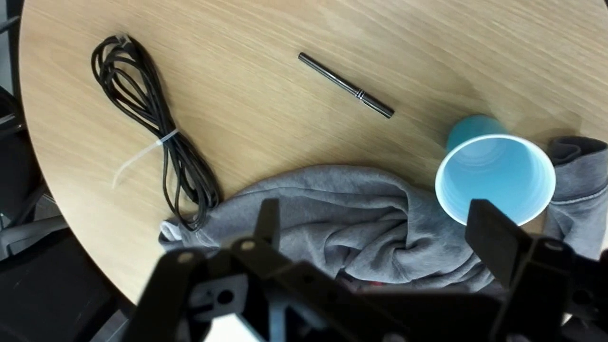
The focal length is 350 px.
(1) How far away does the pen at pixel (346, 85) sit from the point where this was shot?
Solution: About 42.5 cm
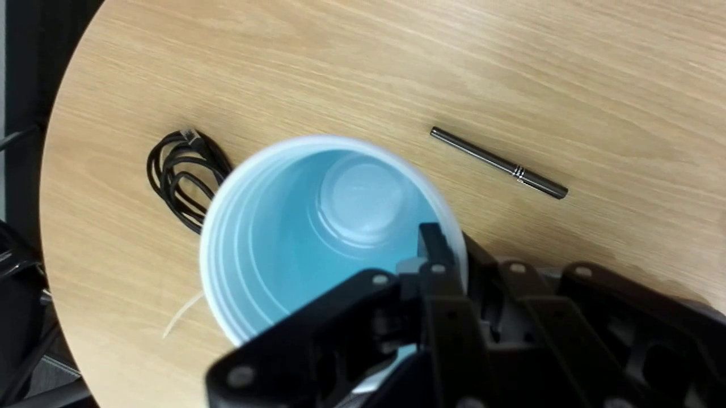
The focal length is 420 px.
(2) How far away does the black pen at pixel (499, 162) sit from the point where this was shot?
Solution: About 38.3 cm
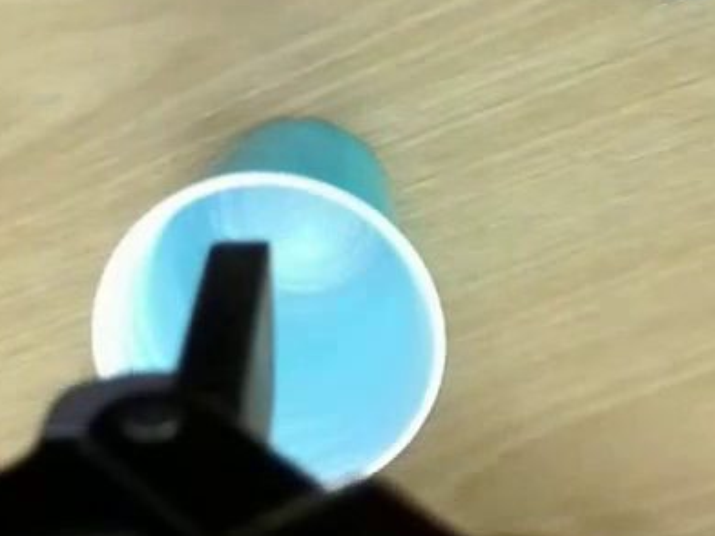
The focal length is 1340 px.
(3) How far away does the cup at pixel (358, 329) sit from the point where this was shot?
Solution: About 43.1 cm
